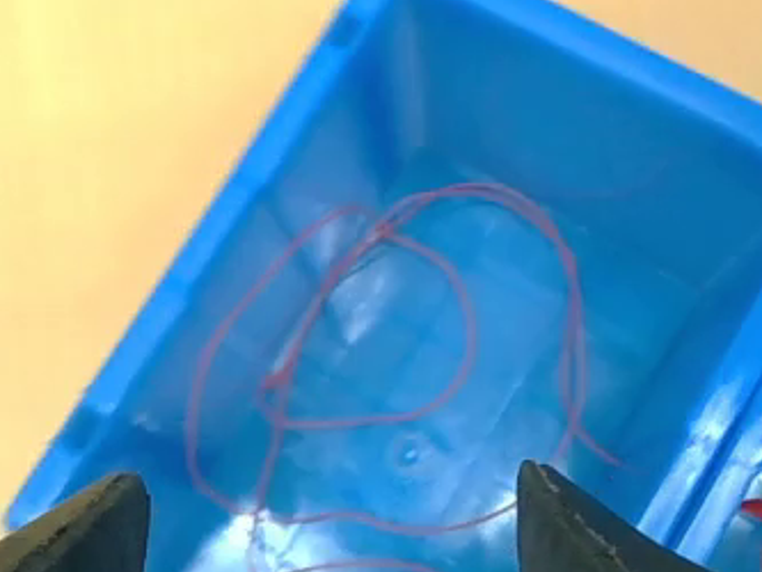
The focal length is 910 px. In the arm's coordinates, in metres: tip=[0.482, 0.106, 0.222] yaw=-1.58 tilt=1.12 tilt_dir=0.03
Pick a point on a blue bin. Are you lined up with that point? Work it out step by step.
Blue bin: at (653, 184)
Where the gripper would land if it went straight down: (399, 550)
Error right in the image ≈ 0.090 m
Error up in the image ≈ 0.114 m
Image right, in the arm's axes = (cos(yaw), sin(yaw)) = (cos(-1.58), sin(-1.58)) = (-0.009, -1.000)
Image up, in the arm's axes = (-sin(yaw), cos(yaw)) = (1.000, -0.009)
Move = error right × image right + error up × image up = 0.090 × (-0.009, -1.000) + 0.114 × (1.000, -0.009) = (0.113, -0.091) m
Goal = tip + move = (0.482, 0.106) + (0.113, -0.091) = (0.595, 0.015) m
Length of the move = √(0.113² + (-0.091)²) = 0.145 m
Lined up (within 0.02 m)? 0.145 ≥ 0.02, so no
